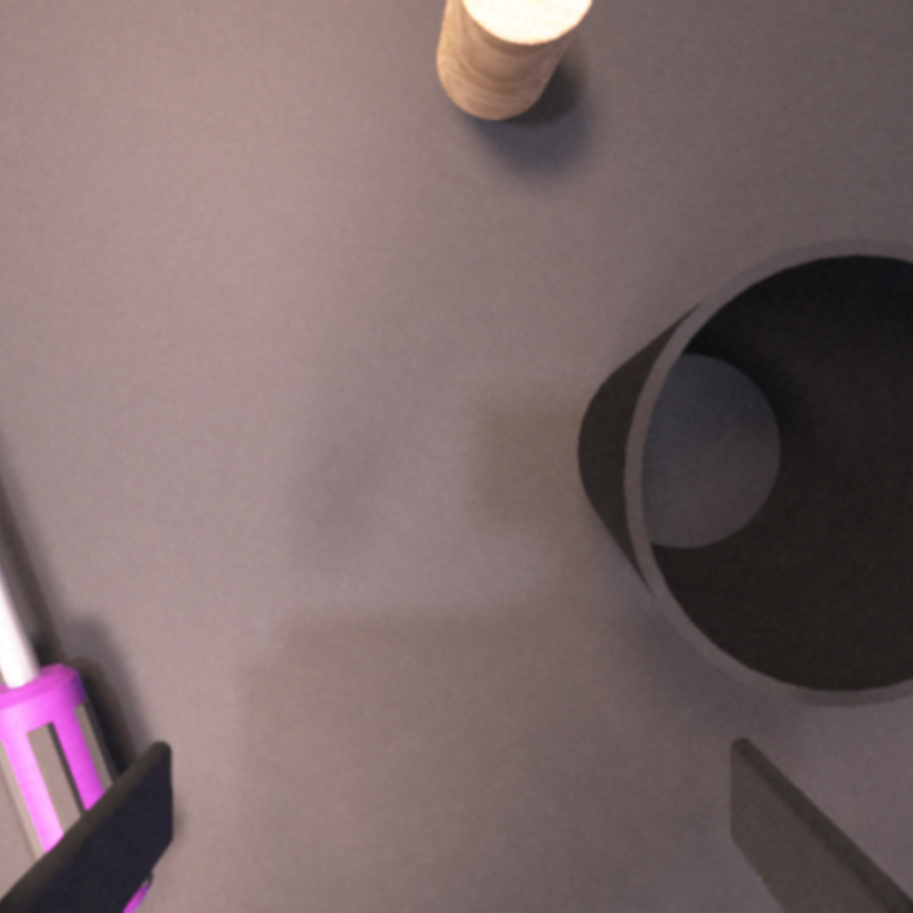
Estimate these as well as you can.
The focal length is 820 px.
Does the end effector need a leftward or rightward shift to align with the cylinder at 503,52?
right
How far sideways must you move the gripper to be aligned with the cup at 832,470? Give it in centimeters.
right 10.0cm
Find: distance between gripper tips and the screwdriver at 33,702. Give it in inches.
4.3in
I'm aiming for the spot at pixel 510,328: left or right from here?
right
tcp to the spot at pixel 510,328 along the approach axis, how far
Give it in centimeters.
7.0cm
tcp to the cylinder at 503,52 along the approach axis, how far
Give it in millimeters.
25mm
